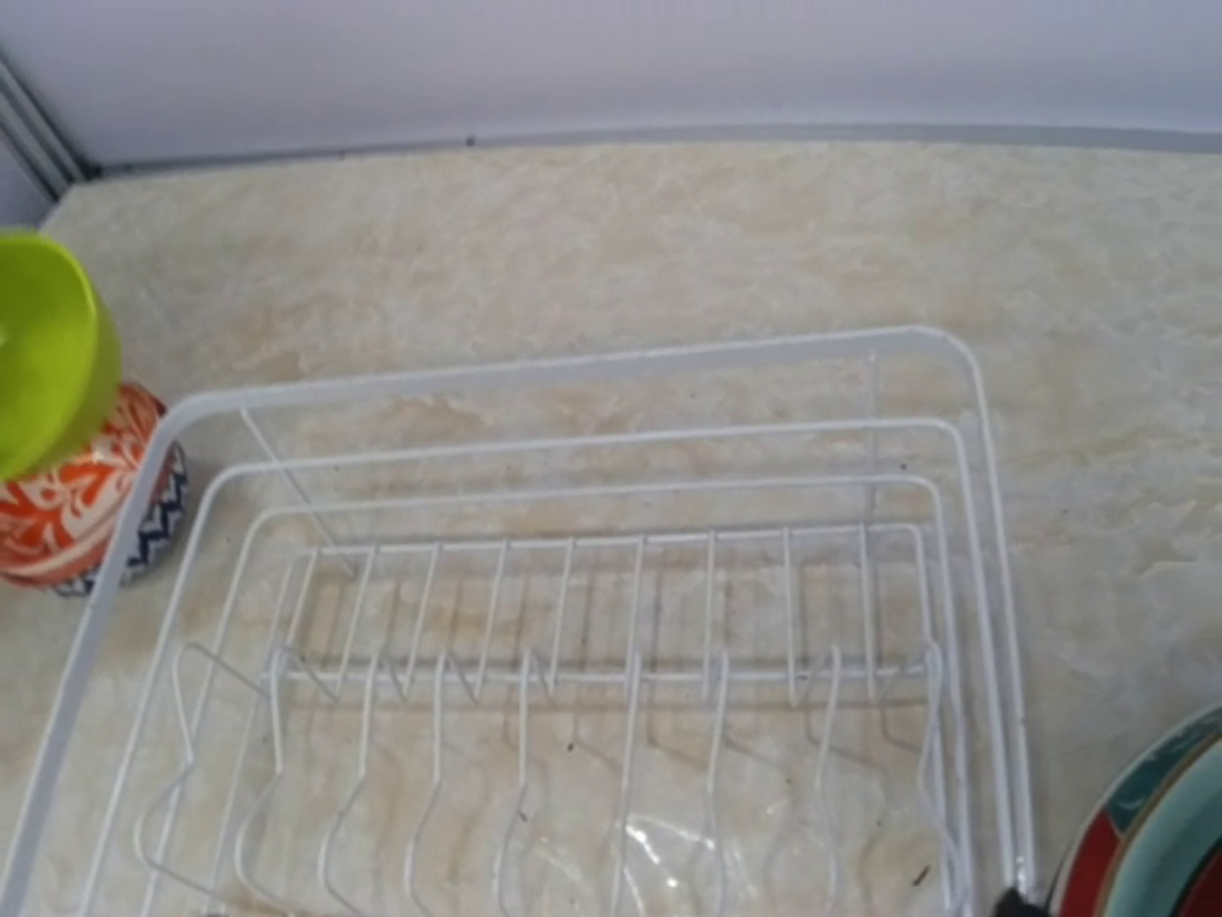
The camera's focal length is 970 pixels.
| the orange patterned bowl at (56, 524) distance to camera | 0.471 m |
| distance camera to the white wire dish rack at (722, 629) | 0.389 m |
